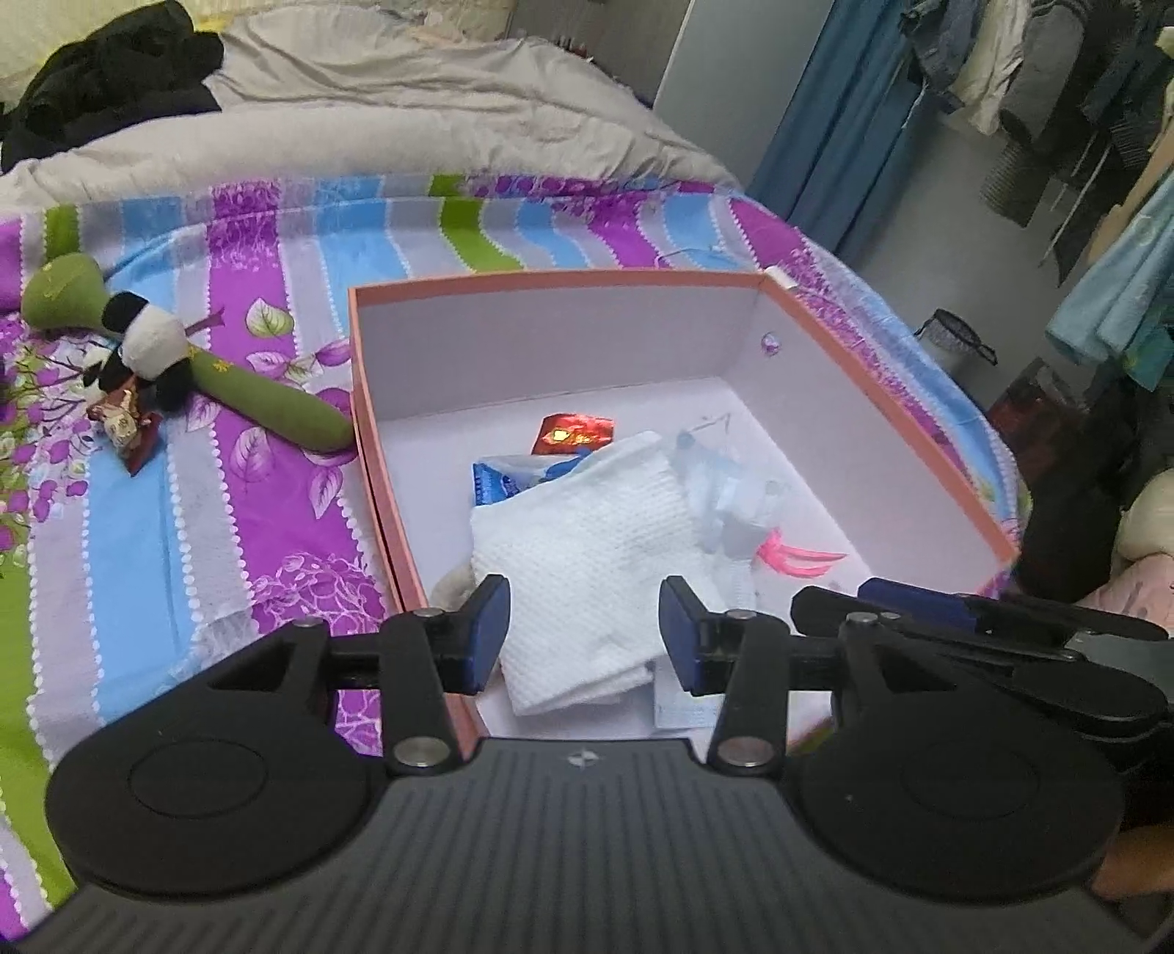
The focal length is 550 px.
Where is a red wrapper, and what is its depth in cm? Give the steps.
Location: (564, 432)
Edges: (539, 433), (613, 433)
Size in pixels = 613 - 539 = 74 px
True size: about 5.4 cm
Depth = focal length * true size / size in pixels = 550 * 5.4 / 74 = 40.1 cm
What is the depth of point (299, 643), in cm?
8.2
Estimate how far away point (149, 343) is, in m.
0.296
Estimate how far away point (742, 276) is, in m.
0.432
